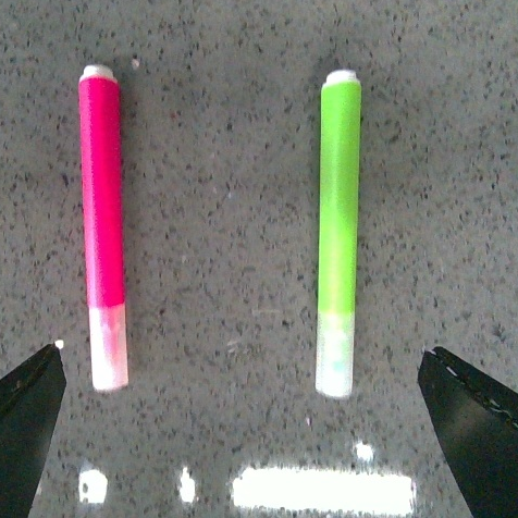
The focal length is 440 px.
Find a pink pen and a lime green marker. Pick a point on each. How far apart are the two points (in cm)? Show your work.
Pink pen: pixel (98, 88), depth ≈ 16.9 cm
Lime green marker: pixel (341, 101), depth ≈ 16.7 cm
Difference across the image ≈ 9.5 cm
Depth difference = 16.9 - 16.7 = 0.2 cm
Distance = sqrt(difference across the image^2 + depth difference^2) = sqrt(9.5^2 + 0.2^2) = 9.5 cm
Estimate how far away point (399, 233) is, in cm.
18.0
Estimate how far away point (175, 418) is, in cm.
18.9
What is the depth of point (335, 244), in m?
0.172
